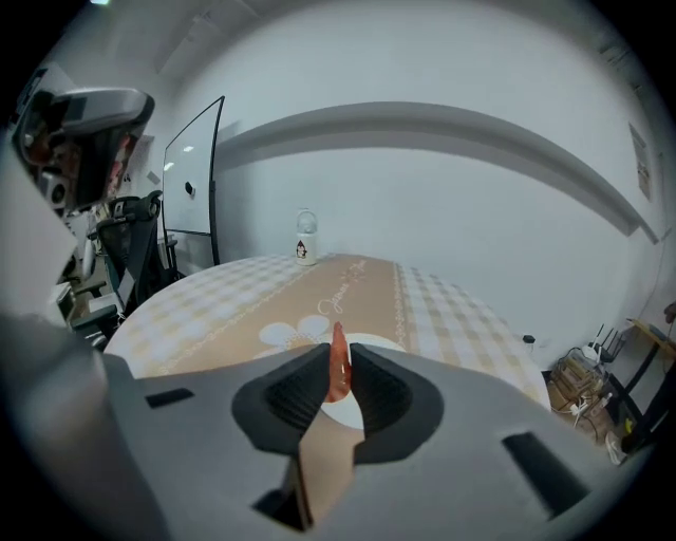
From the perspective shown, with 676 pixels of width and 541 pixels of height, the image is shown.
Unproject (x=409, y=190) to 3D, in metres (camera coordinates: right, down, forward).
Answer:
(0.338, -0.368, 0.690)

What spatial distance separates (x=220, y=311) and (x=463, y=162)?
1.066 meters

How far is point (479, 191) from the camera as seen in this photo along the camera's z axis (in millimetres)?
564

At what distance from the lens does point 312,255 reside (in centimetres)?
63.7

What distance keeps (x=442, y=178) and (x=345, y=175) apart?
0.482 m

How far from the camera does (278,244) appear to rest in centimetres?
106.0

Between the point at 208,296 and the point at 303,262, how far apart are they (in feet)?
1.187

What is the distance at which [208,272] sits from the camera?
1.631ft

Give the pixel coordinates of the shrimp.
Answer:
(337,367)

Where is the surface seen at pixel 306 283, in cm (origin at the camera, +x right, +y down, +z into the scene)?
(-9.8, 5.1, 47.7)

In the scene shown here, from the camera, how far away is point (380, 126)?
64.6cm

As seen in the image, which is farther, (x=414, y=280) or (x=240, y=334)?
(x=414, y=280)

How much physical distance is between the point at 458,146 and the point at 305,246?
2.819 feet

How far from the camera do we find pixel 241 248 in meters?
1.224

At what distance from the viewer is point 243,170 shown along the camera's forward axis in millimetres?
1027

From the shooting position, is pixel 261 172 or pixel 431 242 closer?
pixel 431 242

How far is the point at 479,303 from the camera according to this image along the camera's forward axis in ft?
1.287

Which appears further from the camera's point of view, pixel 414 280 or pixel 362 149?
pixel 362 149
